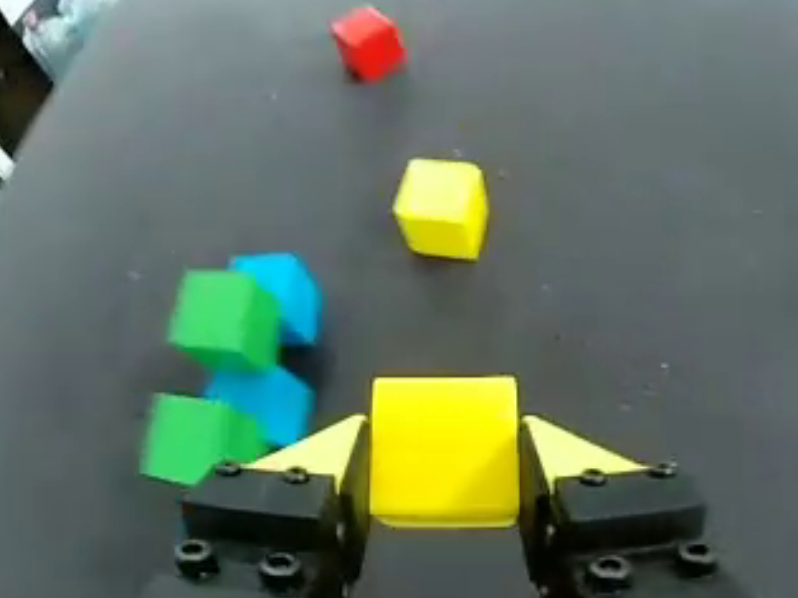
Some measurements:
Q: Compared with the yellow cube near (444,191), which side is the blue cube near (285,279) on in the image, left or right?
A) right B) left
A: B) left
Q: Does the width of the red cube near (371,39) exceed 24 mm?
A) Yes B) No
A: A) Yes
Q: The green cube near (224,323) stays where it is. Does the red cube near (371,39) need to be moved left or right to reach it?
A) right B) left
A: B) left
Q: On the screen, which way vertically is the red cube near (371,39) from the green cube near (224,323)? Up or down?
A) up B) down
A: A) up
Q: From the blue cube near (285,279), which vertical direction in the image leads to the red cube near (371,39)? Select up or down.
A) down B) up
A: B) up
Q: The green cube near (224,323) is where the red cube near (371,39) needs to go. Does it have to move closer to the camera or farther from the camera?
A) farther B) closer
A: B) closer
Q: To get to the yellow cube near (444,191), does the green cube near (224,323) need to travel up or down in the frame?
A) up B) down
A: A) up
